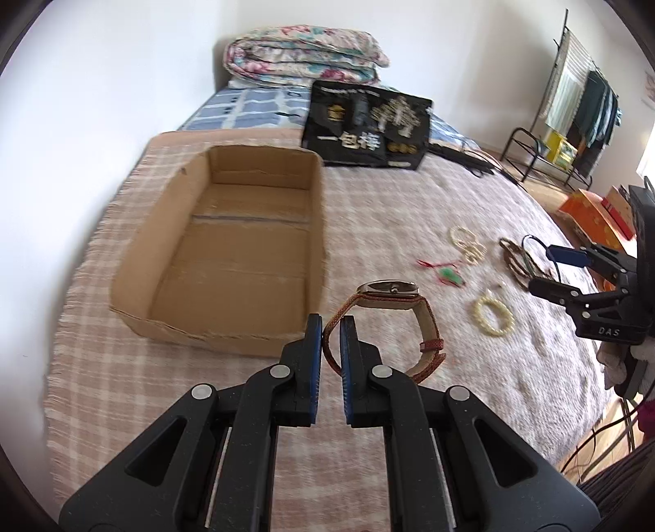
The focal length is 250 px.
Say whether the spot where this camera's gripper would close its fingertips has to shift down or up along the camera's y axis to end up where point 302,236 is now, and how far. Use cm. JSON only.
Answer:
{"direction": "up", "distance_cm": 6.0}

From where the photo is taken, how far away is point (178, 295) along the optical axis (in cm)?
21.7

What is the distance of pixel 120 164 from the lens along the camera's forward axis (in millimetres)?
322

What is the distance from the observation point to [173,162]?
387 millimetres

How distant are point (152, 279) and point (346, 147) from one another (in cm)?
35.5

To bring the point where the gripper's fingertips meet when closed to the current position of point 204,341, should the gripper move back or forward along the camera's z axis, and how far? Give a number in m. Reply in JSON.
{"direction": "forward", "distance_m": 0.026}

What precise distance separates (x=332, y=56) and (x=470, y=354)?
1194 mm

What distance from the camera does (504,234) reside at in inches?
14.61

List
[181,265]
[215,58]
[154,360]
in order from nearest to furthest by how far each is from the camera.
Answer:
[154,360] < [181,265] < [215,58]

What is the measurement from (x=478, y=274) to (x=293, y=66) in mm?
1098

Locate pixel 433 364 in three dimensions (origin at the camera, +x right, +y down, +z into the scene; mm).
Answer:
(51, 52, 108)

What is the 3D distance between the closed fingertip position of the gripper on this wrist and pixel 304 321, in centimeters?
10.2

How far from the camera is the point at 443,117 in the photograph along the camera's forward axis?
1.597 m

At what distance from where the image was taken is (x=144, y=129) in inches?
15.12

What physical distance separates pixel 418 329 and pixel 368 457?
0.441ft

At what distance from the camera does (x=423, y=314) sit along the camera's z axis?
0.121 metres

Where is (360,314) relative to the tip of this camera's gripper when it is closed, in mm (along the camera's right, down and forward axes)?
(31, 20, 110)

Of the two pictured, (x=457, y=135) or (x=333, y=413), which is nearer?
(x=333, y=413)

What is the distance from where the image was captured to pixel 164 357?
0.179 m

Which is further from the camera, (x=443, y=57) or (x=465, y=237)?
(x=443, y=57)

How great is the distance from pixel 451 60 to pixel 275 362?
205.1 cm

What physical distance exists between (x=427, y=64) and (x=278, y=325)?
1.899 meters

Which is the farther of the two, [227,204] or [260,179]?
[260,179]

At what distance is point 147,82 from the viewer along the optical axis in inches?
13.33

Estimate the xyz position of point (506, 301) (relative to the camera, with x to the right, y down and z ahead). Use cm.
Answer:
(23.8, 5.8, 27.3)

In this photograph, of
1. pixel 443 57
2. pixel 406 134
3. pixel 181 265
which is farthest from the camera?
pixel 443 57

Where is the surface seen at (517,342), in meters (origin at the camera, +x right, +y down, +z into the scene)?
(0.234, 0.105, 0.234)
